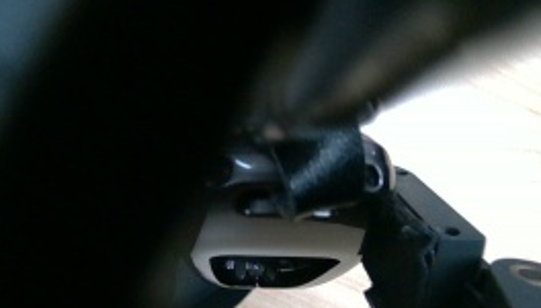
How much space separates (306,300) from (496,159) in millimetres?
113

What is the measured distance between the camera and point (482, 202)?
0.724ft

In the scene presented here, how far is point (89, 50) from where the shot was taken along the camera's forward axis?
0.178m

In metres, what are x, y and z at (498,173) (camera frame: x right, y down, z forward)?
(0.108, 0.010, 0.223)

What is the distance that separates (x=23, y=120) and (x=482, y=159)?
207mm

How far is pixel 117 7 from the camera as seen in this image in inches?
7.08

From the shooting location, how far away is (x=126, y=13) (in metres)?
0.180

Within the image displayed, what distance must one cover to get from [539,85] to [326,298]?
0.145 metres

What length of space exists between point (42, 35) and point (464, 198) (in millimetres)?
202

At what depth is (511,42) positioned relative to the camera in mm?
224

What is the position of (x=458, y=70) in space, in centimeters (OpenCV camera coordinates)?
(8.7, -3.9, 21.9)

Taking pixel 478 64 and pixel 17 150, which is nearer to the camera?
pixel 17 150

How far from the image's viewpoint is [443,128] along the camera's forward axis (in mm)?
217

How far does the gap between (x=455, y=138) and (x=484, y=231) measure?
4.6 cm

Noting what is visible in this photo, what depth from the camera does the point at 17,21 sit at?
0.175m

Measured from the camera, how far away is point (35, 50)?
0.177 meters

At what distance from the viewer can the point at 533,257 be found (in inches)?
8.91

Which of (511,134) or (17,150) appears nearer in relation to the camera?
(17,150)

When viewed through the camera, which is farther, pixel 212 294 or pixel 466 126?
pixel 466 126

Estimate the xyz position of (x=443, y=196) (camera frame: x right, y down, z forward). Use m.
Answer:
(0.080, 0.020, 0.217)

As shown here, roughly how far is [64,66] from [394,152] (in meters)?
0.150
